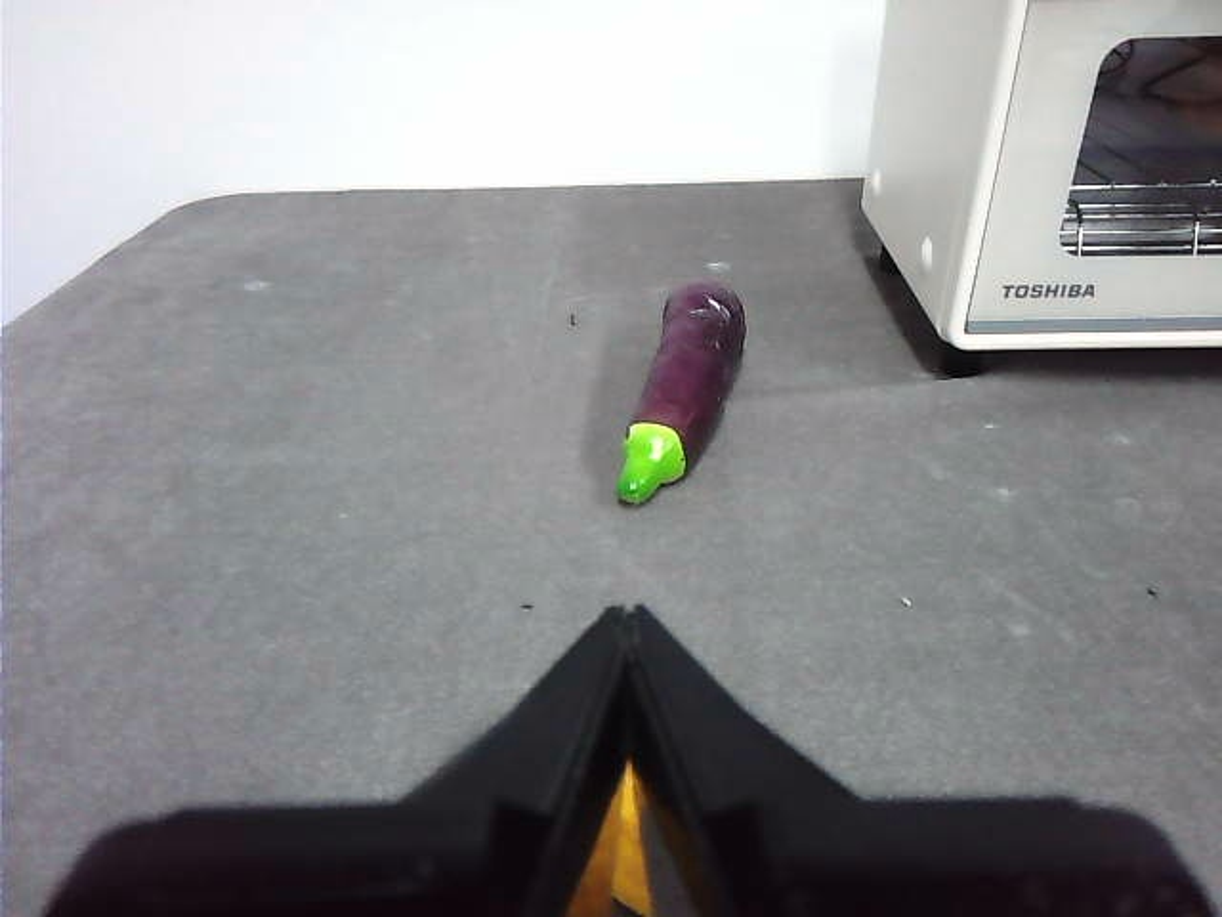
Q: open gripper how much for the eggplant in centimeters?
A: Maybe 3.8 centimeters.
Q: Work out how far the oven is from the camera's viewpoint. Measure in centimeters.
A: The oven sits about 36.4 centimeters away.
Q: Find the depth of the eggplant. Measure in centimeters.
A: 38.5 centimeters, roughly.
